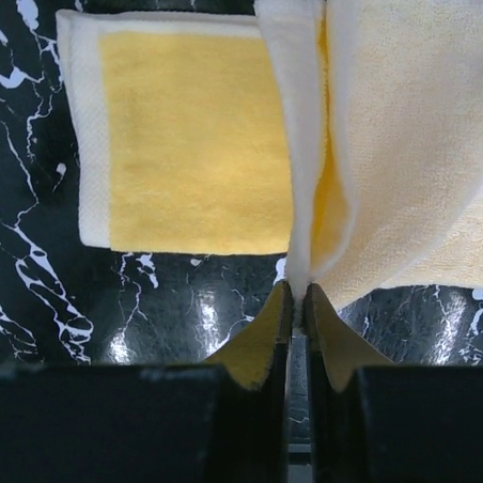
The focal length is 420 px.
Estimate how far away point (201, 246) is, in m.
0.231
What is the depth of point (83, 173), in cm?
19.9
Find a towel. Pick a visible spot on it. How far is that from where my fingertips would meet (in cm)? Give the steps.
Where the fingertips would meet: pixel (298, 293), depth ≈ 14.9 cm
Towel: pixel (174, 99), depth ≈ 19.7 cm
Forward = object depth - fingertip depth = 19.7 - 14.9 = 4.8 cm
Right of the fingertips ≈ -5.9 cm
Down from the fingertips ≈ -8.5 cm
Total distance = √(forward² + right² + down²) = √(4.8² + (-5.9)² + (-8.5)²) = 11.4 cm
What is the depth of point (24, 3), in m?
0.182
